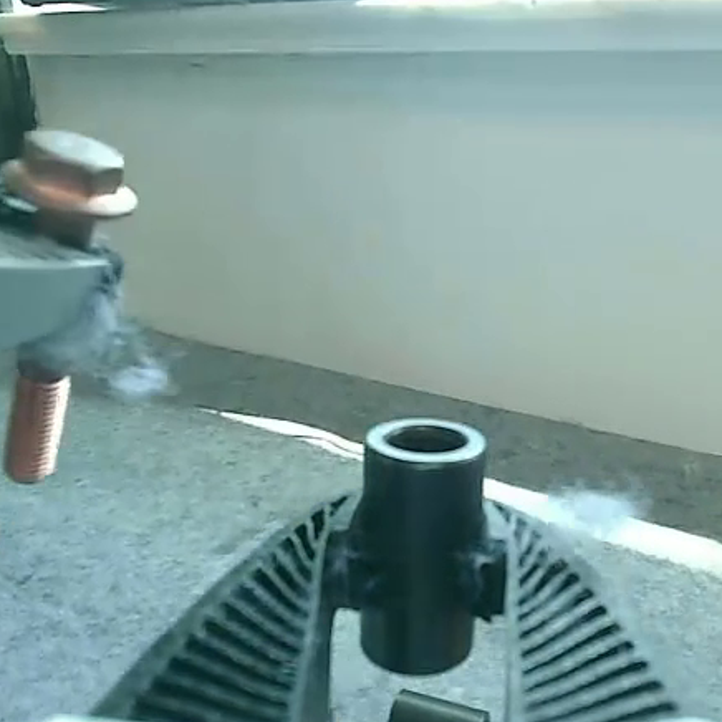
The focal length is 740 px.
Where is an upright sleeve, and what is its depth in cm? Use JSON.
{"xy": [421, 553], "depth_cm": 10.2}
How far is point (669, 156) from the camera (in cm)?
44.4
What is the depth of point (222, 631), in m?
0.09
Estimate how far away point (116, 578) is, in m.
0.36
